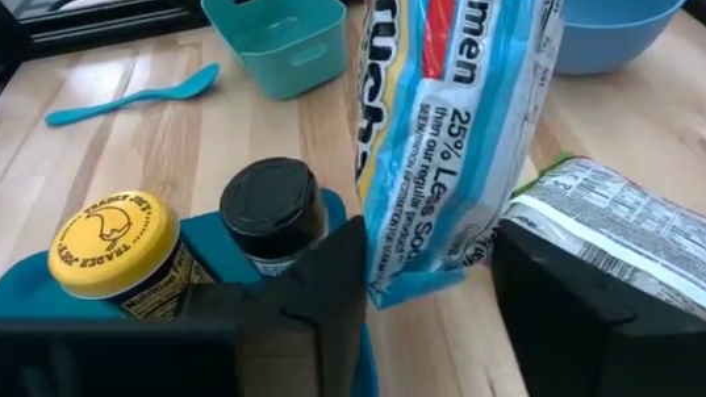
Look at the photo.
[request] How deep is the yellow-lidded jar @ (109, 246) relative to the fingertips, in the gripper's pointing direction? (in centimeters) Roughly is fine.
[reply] roughly 6 cm
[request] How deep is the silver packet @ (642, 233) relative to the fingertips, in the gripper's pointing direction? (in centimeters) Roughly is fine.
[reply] roughly 10 cm
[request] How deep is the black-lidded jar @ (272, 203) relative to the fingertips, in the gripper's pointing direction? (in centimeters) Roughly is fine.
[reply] roughly 7 cm
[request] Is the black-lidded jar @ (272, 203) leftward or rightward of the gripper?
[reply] left
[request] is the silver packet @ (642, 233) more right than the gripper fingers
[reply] yes
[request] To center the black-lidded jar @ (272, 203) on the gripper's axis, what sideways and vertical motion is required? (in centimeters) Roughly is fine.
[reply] left 6 cm and down 3 cm
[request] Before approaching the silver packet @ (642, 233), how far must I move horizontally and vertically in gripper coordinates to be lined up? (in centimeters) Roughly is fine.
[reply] right 12 cm and down 6 cm
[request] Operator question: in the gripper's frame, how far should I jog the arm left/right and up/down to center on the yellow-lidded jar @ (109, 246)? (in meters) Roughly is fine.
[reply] left 0.13 m and down 0.04 m
